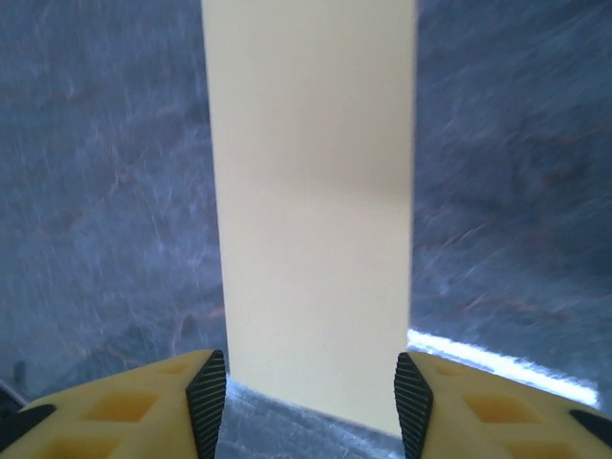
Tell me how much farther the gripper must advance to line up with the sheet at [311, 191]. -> Roughly 7.9 centimeters.
